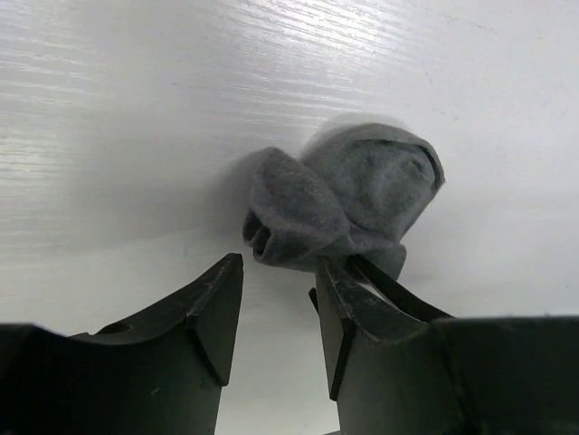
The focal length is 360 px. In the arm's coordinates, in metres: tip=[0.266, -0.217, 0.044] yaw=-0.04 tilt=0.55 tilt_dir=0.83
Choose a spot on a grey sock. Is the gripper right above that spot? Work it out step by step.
Grey sock: at (338, 204)
Where the gripper would land: (270, 250)
Offset right in the picture ≈ 0.033 m
Offset up in the picture ≈ 0.016 m
Picture right, in the arm's axes = (cos(yaw), sin(yaw)) = (cos(-0.04), sin(-0.04)) = (0.999, -0.040)
Picture up, in the arm's axes = (-sin(yaw), cos(yaw)) = (0.040, 0.999)
Move = offset right × picture right + offset up × picture up = 0.033 × (0.999, -0.040) + 0.016 × (0.040, 0.999) = (0.034, 0.015) m
Target = tip + move = (0.266, -0.217) + (0.034, 0.015) = (0.300, -0.202) m
Length of the move = √(0.034² + 0.015²) = 0.037 m
Lined up (within 0.02 m)? 0.037 ≥ 0.02, so no
